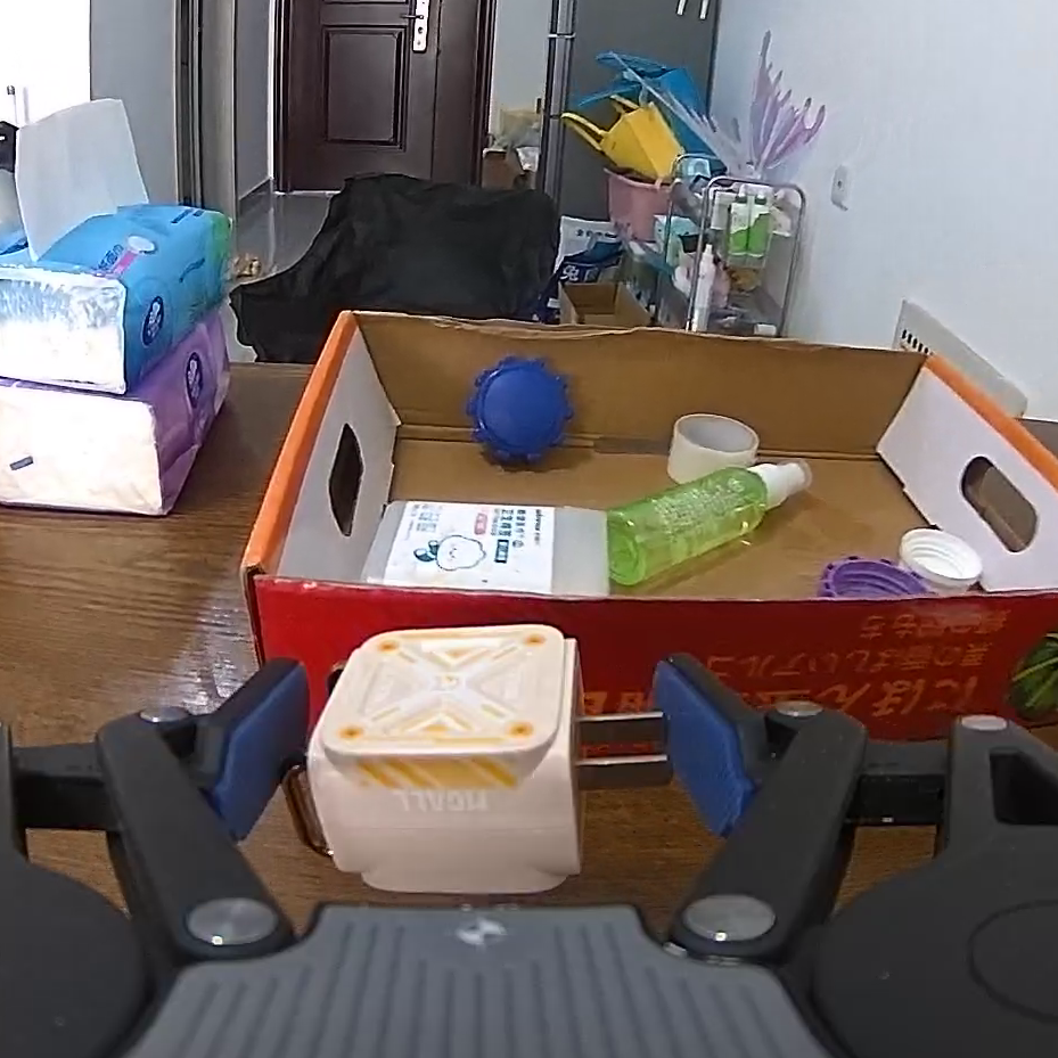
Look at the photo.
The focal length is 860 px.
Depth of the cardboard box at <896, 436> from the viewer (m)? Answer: approx. 0.450 m
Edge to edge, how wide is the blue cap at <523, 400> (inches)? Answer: approx. 2.0 in
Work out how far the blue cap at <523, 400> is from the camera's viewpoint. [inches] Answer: approx. 16.4 in
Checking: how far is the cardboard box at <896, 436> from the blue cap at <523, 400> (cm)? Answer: approx. 22.1 cm
